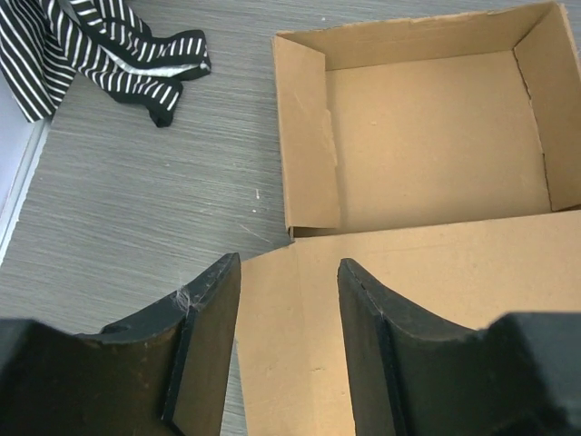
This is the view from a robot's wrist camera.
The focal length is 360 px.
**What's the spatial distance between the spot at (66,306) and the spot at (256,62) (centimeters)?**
Approx. 31.8 cm.

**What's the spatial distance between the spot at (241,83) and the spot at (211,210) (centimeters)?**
Approx. 14.3 cm.

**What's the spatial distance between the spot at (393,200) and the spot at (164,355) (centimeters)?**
Approx. 31.3 cm.

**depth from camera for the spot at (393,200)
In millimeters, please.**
Approx. 348 mm.

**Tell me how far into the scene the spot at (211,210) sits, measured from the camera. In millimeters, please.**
Approx. 357 mm.

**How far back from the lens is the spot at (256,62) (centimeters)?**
Approx. 38.7 cm.

